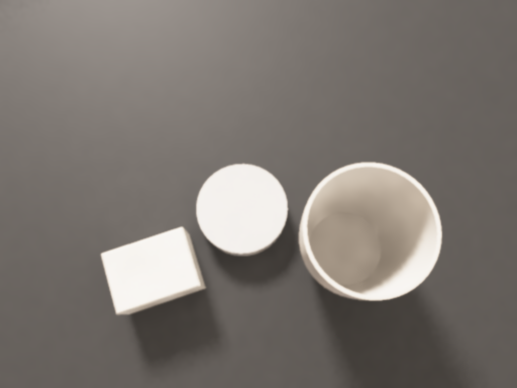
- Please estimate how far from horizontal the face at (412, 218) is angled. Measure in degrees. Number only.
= 87
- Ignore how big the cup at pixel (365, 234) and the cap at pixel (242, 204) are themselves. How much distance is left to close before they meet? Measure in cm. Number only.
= 1.4
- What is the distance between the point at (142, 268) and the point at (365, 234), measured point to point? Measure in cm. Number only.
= 14.8
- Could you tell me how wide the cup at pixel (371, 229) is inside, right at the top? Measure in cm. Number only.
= 6.8
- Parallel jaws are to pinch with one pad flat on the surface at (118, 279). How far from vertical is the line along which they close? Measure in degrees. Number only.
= 0
